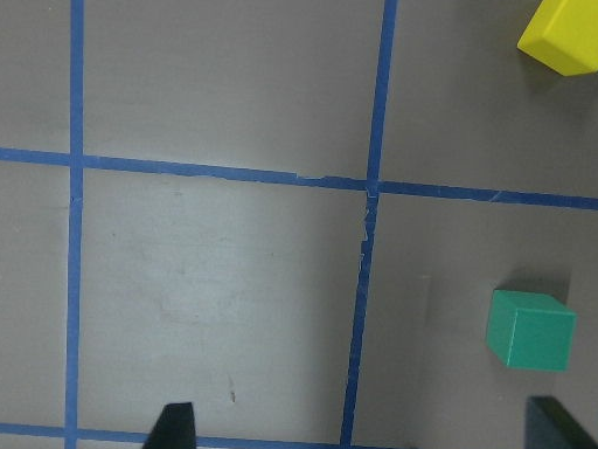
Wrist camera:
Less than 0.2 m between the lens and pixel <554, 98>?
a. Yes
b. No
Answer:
b. No
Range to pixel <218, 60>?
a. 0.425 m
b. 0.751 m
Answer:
a. 0.425 m
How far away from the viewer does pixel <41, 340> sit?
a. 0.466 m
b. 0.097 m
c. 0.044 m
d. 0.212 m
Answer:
a. 0.466 m
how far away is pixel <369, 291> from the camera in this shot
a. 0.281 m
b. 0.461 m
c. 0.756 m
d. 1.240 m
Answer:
b. 0.461 m
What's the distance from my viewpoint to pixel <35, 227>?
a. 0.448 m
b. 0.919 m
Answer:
a. 0.448 m
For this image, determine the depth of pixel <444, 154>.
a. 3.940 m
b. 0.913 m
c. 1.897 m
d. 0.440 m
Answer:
d. 0.440 m
